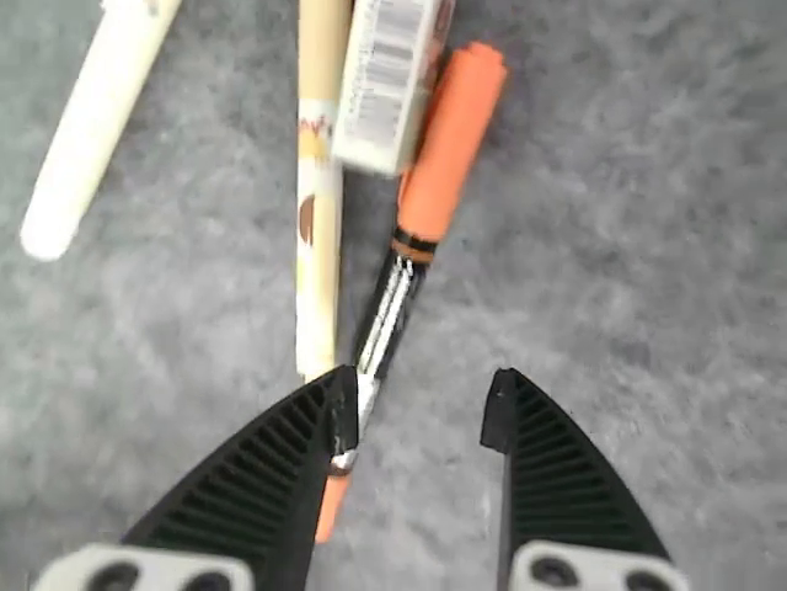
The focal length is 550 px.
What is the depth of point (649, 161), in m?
0.135
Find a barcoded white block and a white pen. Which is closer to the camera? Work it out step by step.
Barcoded white block: pixel (386, 80), depth ~ 11.3 cm
White pen: pixel (98, 123), depth ~ 13.5 cm
Depths: 11.3 < 13.5
Closer: barcoded white block
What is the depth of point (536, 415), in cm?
11.2
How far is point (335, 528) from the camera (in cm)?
17.9
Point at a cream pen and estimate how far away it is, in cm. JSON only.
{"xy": [322, 185], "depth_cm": 13.4}
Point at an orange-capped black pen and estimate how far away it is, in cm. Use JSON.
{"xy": [424, 234], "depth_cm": 13.4}
